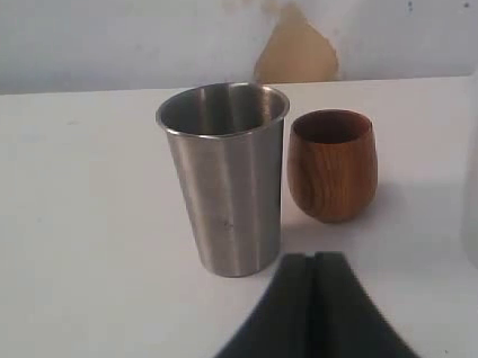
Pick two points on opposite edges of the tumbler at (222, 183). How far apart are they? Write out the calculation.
True span ~ 14.1 cm
Edge pixels: (222, 83), (222, 276)
Apparent span = 276 - 83 = 193 px
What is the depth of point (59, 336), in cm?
36.4
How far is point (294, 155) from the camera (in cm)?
44.4
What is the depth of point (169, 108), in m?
0.371
